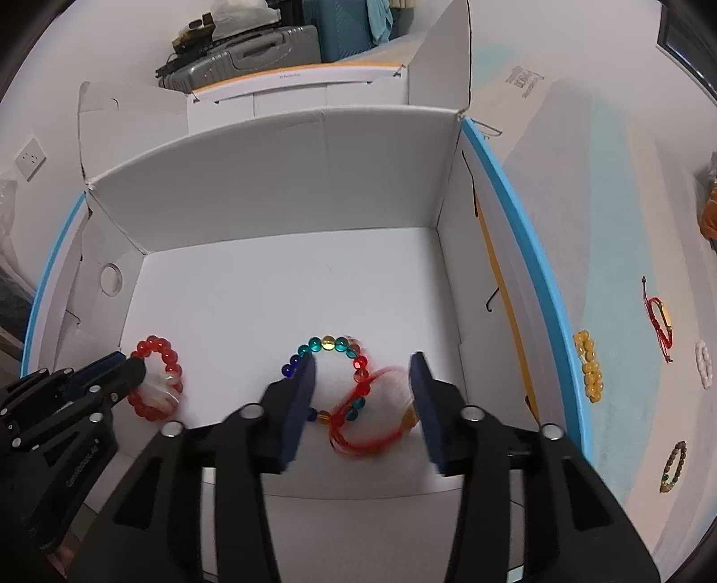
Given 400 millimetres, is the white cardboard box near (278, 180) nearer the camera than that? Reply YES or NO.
YES.
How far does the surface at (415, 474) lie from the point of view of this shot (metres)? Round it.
0.15 metres.
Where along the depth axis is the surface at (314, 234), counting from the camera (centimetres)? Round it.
25 centimetres.
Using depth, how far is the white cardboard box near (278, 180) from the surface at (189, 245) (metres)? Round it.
0.14 metres.
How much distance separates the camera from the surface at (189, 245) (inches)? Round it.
10 inches.
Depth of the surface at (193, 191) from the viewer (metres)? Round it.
0.19 metres.
